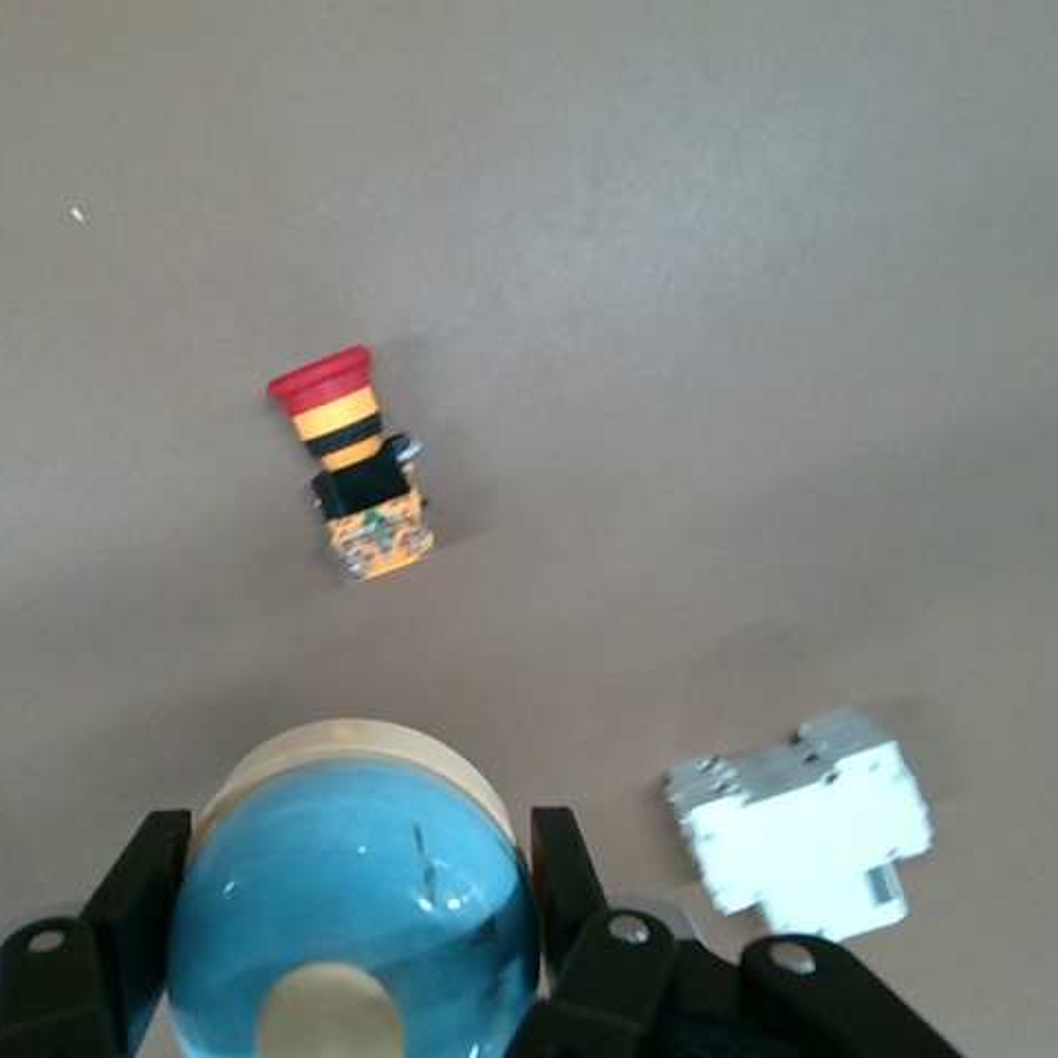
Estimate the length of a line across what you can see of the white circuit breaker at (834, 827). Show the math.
Real size ≈ 7.9 cm
Edges: (702, 872), (921, 798)
Apparent size = √((921 − 702)² + (872 − 798)²) = 231 px
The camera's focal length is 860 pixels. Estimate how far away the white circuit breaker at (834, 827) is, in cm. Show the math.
Depth = focal length × real size / apparent size = 860 × 7.9 / 231 = 29.4 cm
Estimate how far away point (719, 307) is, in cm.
30.3
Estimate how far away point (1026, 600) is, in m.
0.314
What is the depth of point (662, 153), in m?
0.296
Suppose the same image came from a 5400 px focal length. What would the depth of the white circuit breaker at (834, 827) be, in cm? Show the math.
Depth = focal length × real size / apparent size = 5400 × 7.9 / 231 = 184.7 cm
